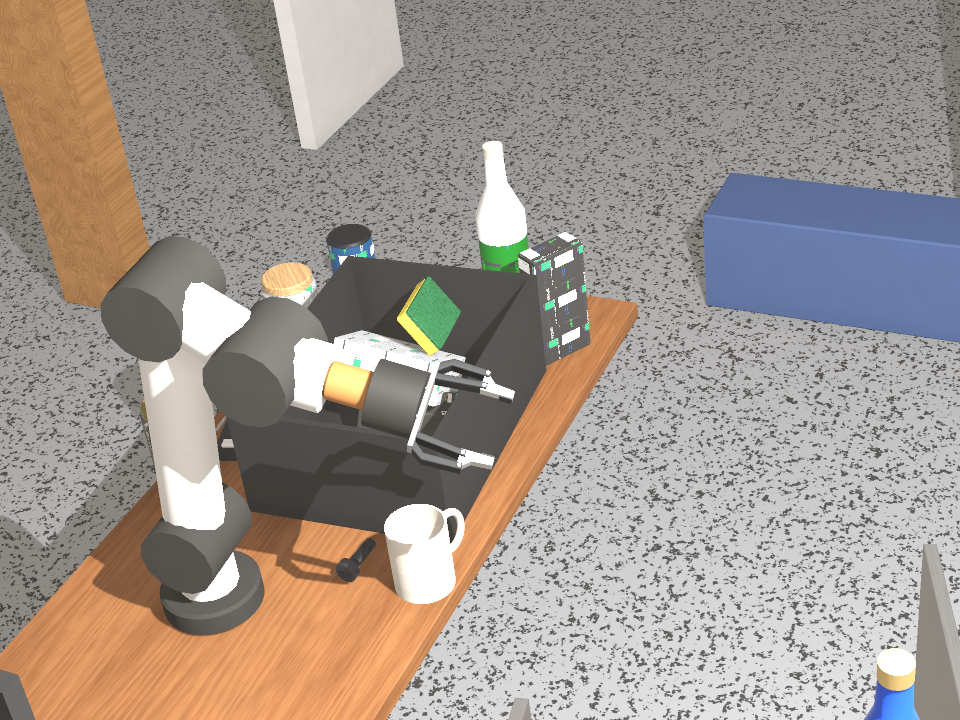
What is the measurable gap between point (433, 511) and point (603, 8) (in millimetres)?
3334

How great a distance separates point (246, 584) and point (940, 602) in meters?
0.865

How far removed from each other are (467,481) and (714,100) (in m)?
2.572

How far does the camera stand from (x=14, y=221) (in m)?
4.336

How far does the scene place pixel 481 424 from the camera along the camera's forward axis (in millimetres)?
2180

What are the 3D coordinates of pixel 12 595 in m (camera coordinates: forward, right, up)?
(3.091, -0.895, -0.451)

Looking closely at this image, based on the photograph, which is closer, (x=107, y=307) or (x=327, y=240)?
(x=107, y=307)

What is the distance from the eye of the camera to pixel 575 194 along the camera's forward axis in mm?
4129

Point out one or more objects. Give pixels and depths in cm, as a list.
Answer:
- sponge (429, 316): 226.7 cm
- mug (422, 551): 198.9 cm

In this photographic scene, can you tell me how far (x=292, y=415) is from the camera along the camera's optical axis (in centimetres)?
229.4

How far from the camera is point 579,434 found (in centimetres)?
331.1

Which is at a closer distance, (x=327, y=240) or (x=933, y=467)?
(x=327, y=240)

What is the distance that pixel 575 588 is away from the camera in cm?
294.0

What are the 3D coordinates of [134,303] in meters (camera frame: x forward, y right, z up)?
(1.745, -0.373, 0.061)

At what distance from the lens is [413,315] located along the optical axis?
223.6cm

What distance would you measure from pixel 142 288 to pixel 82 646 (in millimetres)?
555

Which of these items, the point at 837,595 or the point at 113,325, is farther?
the point at 837,595

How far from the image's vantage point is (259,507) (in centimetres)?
221.5
